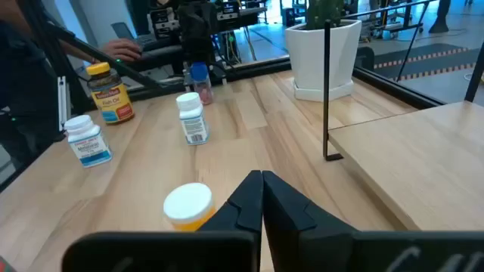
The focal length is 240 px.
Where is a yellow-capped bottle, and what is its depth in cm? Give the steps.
Location: (107, 86)
Edge pixels: (94, 64), (123, 121)
Size in pixels = sqrt((123 - 94)**2 + (121 - 64)**2) = 64 px
Physical size ~ 13.7 cm
Distance from the camera = focal length * physical size / size in pixels = 240 * 13.7 / 64 = 51.4 cm
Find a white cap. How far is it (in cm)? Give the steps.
Location: (189, 203)
Edge pixels: (164, 213), (211, 193)
Size in pixels = sqrt((211 - 164)**2 + (213 - 193)**2) = 51 px
Physical size ~ 4.3 cm
Distance from the camera = focal length * physical size / size in pixels = 240 * 4.3 / 51 = 20.2 cm
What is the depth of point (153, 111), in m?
0.619
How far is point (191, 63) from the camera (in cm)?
56.4
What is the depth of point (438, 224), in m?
0.184
